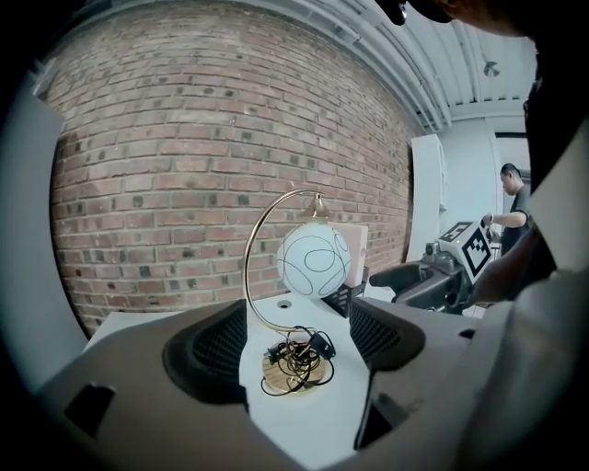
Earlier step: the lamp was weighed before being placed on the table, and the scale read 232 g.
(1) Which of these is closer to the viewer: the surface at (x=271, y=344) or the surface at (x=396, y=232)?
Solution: surface at (x=271, y=344)
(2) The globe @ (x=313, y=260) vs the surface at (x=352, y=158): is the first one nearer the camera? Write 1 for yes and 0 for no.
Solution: 1
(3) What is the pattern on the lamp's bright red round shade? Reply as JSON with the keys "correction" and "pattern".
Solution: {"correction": "The round shade is white, not bright red", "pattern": "dark curved lines"}
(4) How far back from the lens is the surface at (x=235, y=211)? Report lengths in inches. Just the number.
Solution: 17.8
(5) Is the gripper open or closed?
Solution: Open
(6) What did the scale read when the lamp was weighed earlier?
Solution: 232 g
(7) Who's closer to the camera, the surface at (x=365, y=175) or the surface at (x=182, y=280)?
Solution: surface at (x=182, y=280)
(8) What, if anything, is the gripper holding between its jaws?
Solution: Nothing
